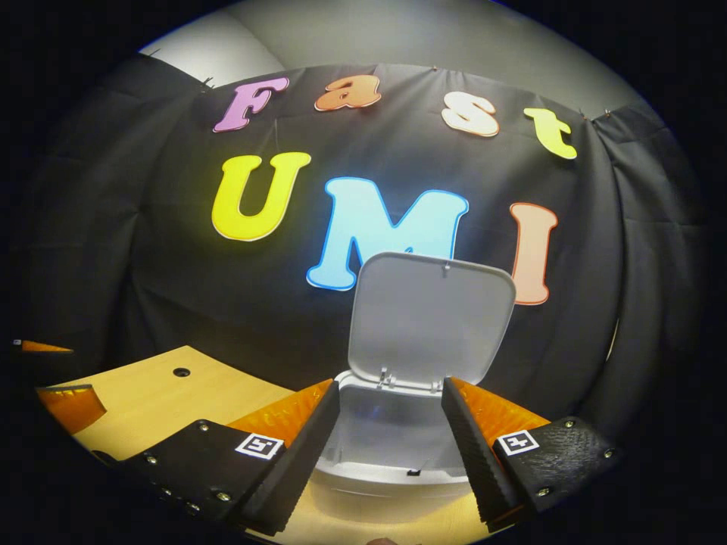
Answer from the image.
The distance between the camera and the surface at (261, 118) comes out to twenty-four inches.
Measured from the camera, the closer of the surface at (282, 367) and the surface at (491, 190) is the surface at (491, 190).
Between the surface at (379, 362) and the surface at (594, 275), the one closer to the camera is the surface at (379, 362).
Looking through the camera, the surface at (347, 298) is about twenty-two inches away.
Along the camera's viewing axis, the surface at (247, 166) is twenty-three inches out.
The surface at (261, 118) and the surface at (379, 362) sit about thirty-five inches from each other.
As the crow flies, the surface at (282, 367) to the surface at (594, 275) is thirty-seven inches.
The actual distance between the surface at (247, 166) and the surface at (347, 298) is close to twenty-one inches.
